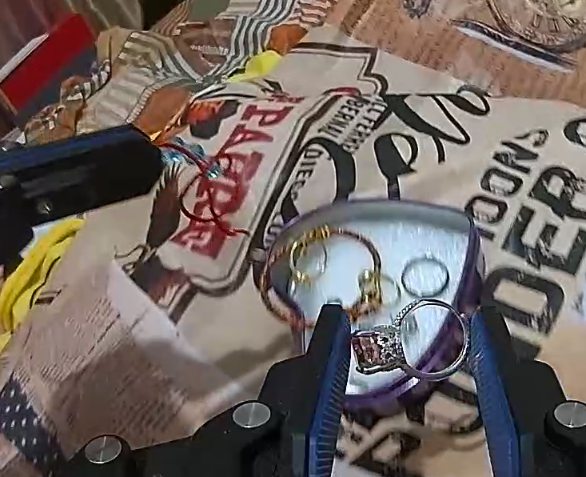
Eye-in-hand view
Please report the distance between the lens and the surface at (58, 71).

105.9 cm

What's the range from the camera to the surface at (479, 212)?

24.5 cm

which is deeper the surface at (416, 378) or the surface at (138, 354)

The surface at (138, 354)

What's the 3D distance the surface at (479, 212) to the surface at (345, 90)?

23.9 cm

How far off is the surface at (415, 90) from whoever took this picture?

41.7 cm

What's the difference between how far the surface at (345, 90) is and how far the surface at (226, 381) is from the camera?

20.0 cm

